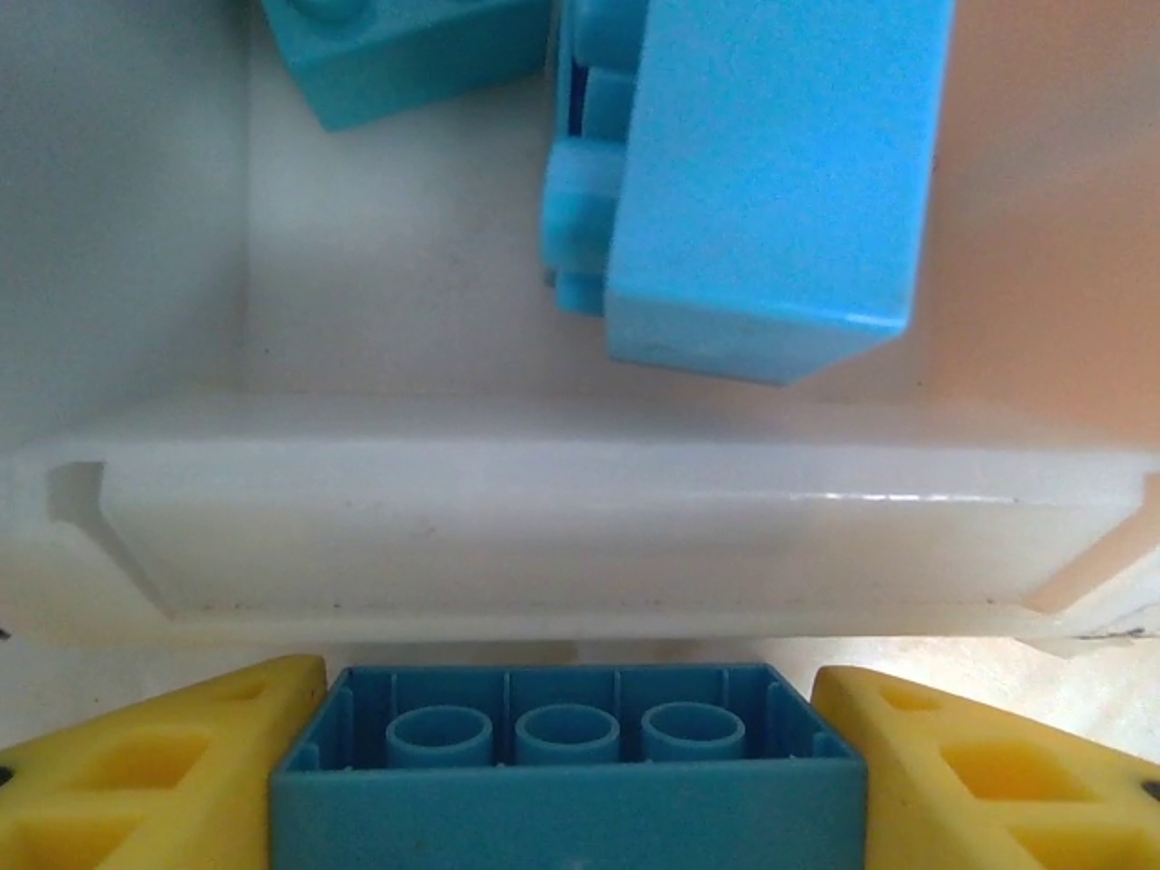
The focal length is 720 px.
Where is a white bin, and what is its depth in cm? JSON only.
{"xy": [207, 289], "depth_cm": 8.6}
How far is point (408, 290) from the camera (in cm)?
10.0
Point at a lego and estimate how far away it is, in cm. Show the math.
Pixel: (751, 783)
Opposite edges: (280, 767), (863, 767)
Apparent size = 863 − 280 = 583 px
Real size ≈ 6.2 cm
Depth = focal length × real size ÷ apparent size = 720 × 6.2 ÷ 583 = 7.7 cm
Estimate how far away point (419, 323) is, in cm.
10.0
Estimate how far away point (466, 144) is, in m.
0.100
